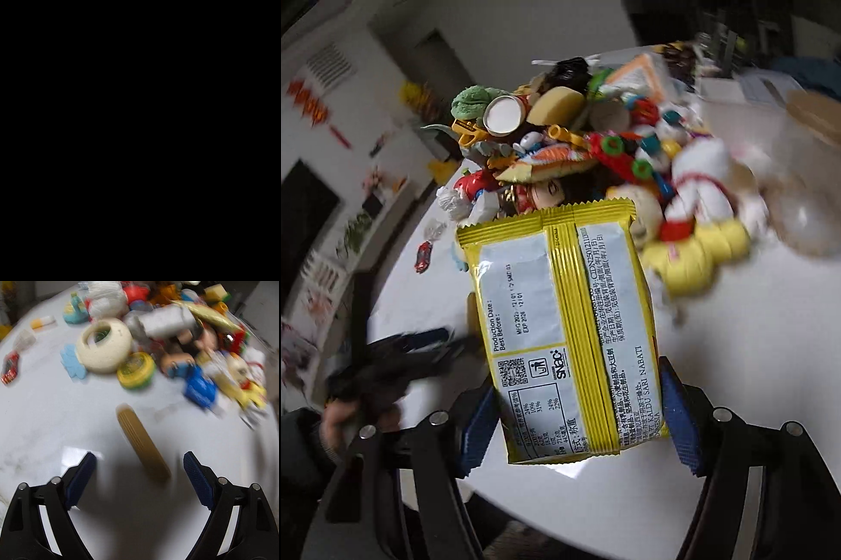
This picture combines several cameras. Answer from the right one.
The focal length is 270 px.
the yellow snack packet near (561, 310) broader than 4 cm -> Yes
